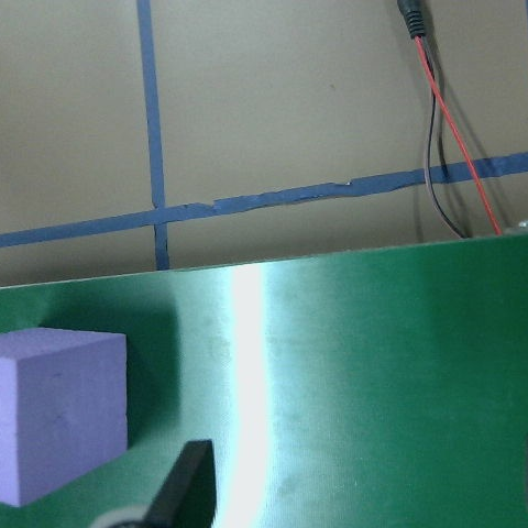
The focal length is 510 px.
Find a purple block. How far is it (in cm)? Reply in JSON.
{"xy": [48, 384], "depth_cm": 21.4}
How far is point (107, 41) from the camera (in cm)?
34.7
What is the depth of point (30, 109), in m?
0.370
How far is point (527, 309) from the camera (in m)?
0.189
